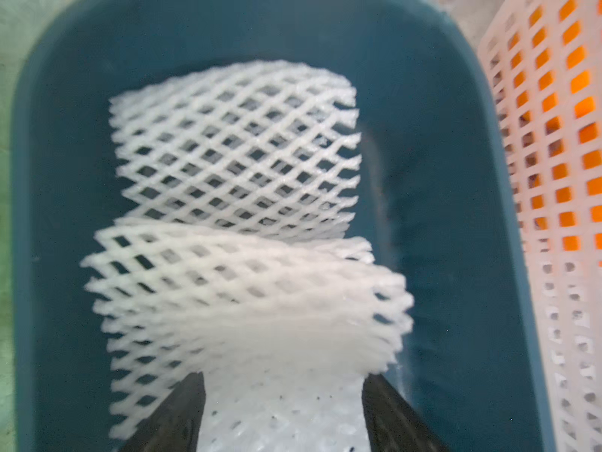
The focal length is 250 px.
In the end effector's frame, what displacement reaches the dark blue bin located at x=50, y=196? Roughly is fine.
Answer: Move 7 centimeters to the left, 6 centimeters up and 1 centimeter forward.
